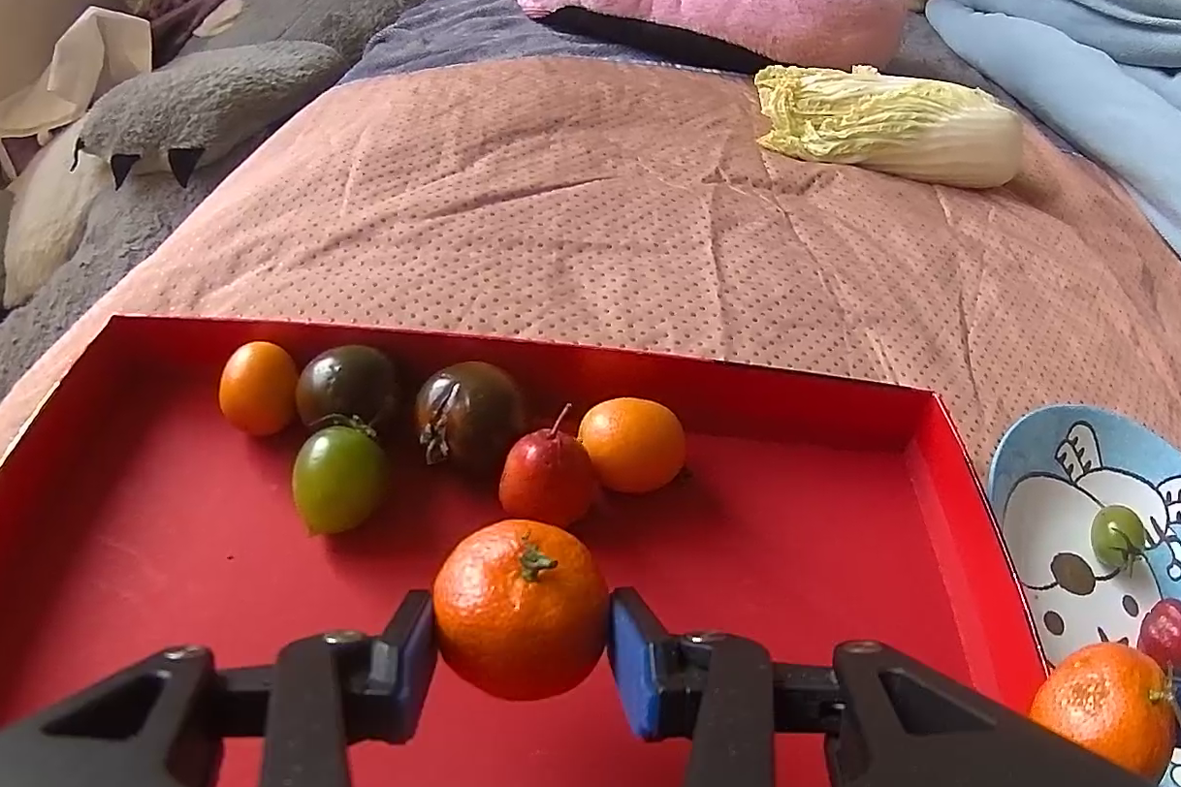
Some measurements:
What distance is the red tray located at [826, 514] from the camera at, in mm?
243 mm

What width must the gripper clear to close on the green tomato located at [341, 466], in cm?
3.0 cm

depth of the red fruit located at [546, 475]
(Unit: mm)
217 mm

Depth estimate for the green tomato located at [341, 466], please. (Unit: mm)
215 mm

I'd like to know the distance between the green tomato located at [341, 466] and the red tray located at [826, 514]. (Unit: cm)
16.9 cm

